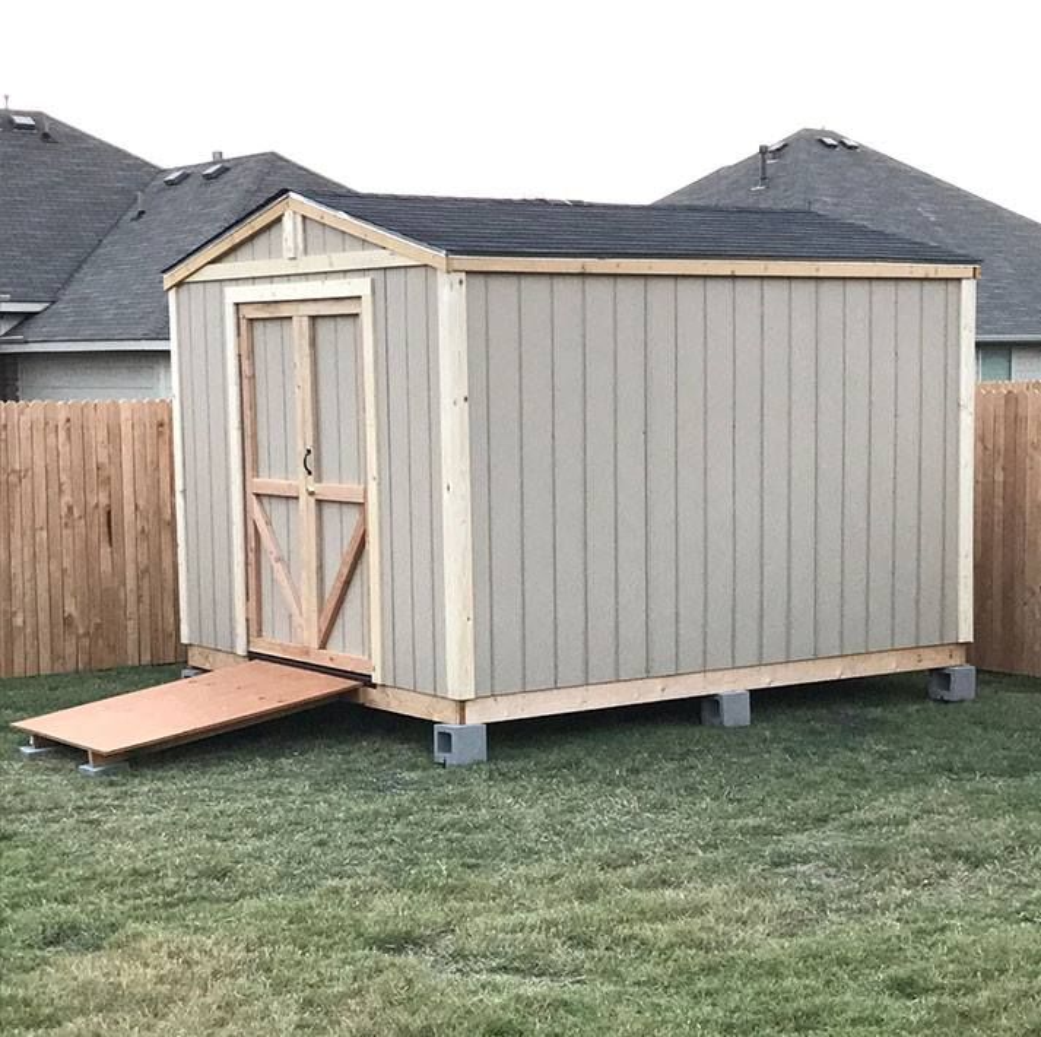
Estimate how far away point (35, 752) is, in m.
9.359
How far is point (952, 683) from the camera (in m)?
10.680
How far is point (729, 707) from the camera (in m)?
9.836
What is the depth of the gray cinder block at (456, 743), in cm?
893.0
